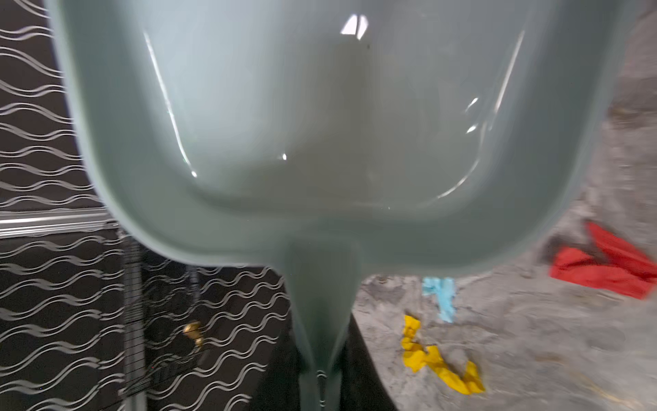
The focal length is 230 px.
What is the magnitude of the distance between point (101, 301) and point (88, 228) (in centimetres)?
17.0

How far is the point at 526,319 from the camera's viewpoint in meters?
0.28

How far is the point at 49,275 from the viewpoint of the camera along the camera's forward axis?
1.523ft

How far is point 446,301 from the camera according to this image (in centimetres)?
34.4

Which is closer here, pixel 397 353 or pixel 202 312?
pixel 397 353

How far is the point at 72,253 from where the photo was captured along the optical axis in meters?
0.50

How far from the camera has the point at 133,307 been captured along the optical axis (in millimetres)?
491

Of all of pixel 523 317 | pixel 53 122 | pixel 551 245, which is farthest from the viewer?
pixel 53 122

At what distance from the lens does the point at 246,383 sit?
511mm

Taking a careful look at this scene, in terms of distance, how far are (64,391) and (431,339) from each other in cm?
61.9

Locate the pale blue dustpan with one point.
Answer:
(320, 124)

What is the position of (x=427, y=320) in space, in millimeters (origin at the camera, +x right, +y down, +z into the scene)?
(174, 195, 381)

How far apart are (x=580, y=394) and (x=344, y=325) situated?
0.37m

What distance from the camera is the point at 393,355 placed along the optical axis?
17.20 inches

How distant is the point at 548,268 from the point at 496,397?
184 millimetres

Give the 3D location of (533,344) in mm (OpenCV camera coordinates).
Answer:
(256, 171, 279)

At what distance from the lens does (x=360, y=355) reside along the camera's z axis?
7.1cm

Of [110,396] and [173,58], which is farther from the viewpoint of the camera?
[110,396]
